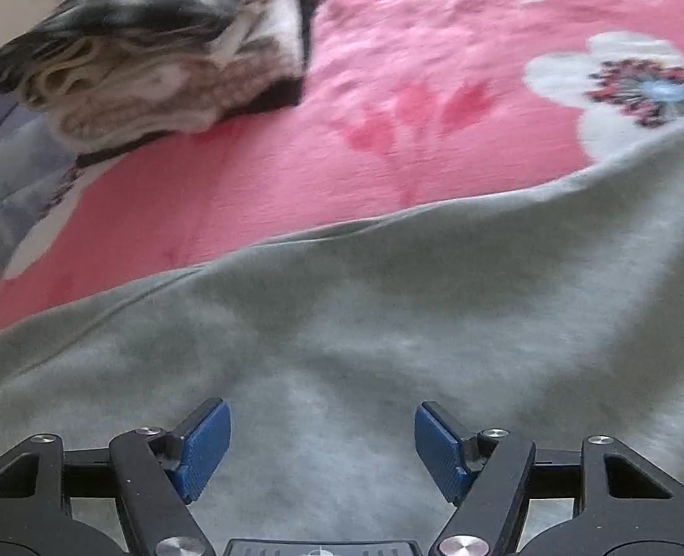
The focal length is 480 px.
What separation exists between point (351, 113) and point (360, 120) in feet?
0.057

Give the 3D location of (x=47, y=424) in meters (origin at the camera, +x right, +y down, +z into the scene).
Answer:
(-0.147, 0.072, 0.201)

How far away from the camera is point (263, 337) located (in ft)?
0.722

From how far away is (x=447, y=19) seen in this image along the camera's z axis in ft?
1.477

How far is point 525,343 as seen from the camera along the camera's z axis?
7.43 inches

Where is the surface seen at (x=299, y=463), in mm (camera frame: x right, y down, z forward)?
(-17, 74, 183)

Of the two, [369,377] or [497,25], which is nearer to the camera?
[369,377]

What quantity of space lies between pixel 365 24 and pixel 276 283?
1.225 ft

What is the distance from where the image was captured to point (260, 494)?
177 millimetres

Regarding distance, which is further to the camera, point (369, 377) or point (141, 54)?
point (141, 54)

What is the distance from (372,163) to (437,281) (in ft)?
0.380

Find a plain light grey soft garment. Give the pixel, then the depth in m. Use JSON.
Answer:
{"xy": [353, 324], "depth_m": 0.217}

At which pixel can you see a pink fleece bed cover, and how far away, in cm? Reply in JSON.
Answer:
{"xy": [384, 88], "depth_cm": 37.2}

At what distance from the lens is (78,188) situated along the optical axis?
15.40 inches

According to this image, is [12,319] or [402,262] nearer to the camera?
[402,262]

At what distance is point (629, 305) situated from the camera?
0.182 metres

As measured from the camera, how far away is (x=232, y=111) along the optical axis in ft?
1.261

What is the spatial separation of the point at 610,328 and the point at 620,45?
334mm

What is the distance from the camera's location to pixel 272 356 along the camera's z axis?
0.214 metres
